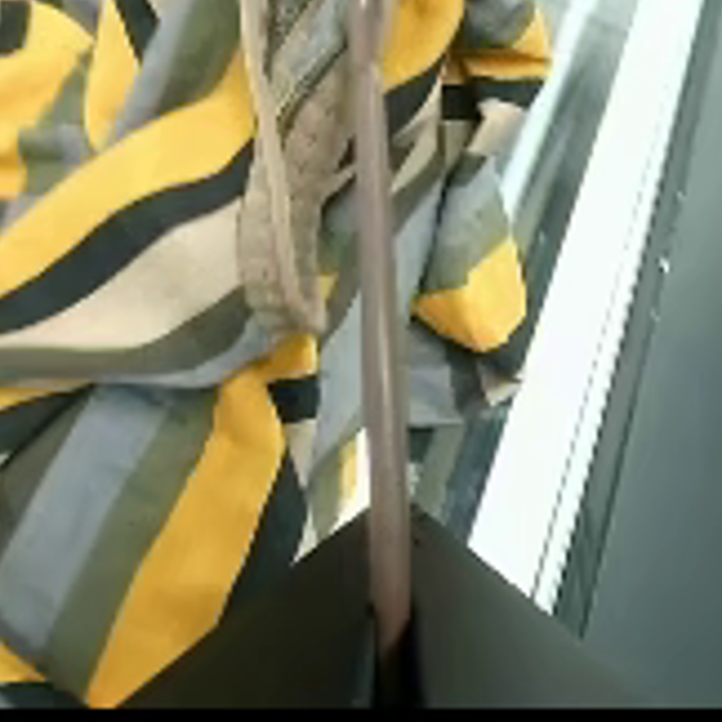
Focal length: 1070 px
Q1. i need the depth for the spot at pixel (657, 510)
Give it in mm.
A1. It's 462 mm away.

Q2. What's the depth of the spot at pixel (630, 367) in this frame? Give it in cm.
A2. It's about 50.6 cm away.

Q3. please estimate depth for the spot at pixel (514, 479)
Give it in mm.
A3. Somewhere near 449 mm.

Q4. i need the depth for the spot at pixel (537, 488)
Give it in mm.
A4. About 450 mm.

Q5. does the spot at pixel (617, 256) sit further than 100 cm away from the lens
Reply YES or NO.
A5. NO.

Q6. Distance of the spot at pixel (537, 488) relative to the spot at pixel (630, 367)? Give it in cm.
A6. Approximately 9.3 cm.

